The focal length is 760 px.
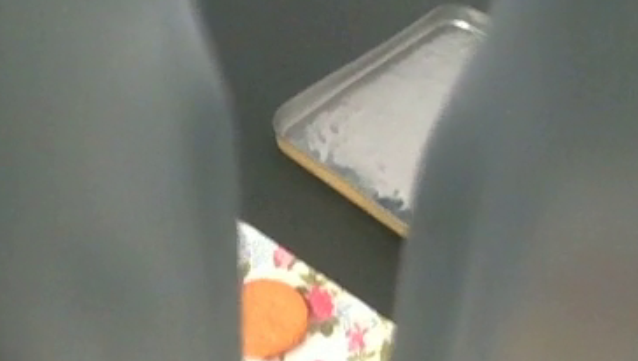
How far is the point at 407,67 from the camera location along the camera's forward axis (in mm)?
508

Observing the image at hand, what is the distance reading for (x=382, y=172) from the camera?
0.44m

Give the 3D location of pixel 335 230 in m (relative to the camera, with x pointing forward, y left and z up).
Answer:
(0.406, -0.009, -0.027)

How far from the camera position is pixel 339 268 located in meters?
0.39

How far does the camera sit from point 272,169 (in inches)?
17.06

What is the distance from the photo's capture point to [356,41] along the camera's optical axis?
52.7cm

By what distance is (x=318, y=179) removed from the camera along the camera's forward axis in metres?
0.43

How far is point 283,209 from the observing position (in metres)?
0.41

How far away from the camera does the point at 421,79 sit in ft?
1.64

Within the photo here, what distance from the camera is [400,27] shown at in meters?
0.54
